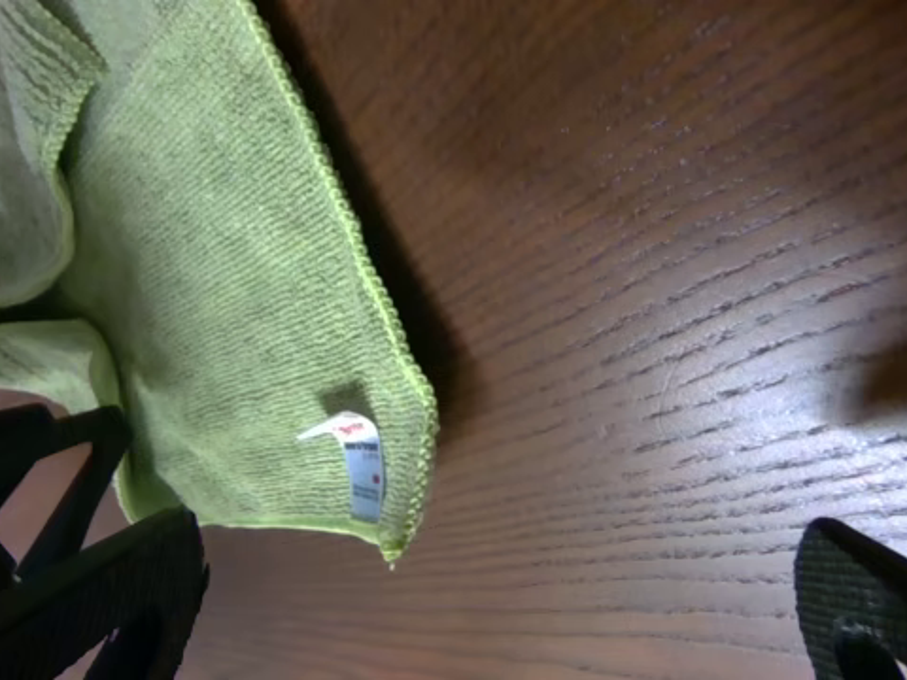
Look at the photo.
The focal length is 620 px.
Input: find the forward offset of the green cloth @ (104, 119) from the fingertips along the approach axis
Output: Approximately 11.5 centimeters
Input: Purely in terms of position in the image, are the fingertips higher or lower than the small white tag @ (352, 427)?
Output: Lower
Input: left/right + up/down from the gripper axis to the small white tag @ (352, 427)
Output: Left 4.1 centimeters / down 2.5 centimeters
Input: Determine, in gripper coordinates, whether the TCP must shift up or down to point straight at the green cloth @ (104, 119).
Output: Up
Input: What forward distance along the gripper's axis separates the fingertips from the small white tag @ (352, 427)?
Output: Approximately 7.7 centimeters
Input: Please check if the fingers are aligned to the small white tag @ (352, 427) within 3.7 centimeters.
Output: No
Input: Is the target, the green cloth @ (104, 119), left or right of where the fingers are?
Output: Left
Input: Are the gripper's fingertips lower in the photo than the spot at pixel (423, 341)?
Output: Yes
